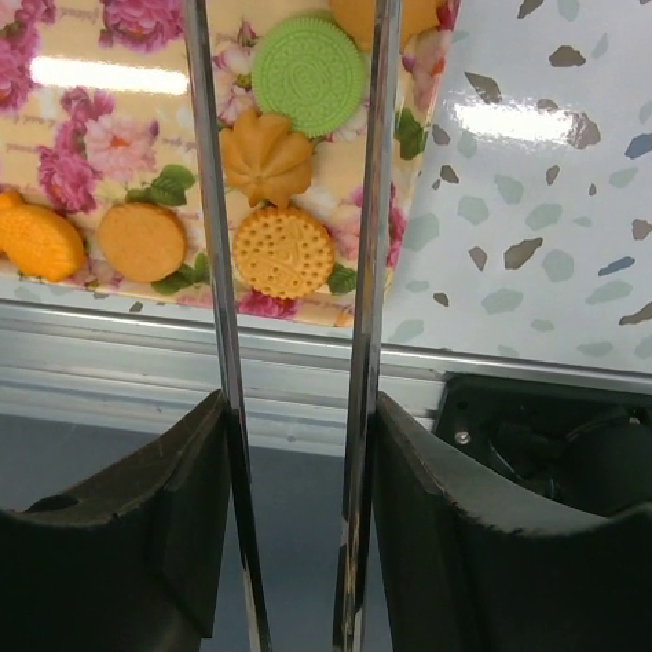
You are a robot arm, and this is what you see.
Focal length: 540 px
Would a 26 cm advance of the TCP along its approach vector fall short of the fish-shaped cookie near (41, 244)? No
Would the gripper have to move left or right to meet the tray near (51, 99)? Going by the photo, left.
Must the jaws be moved left so they line up with the fish-shaped cookie near (41, 244)? Yes
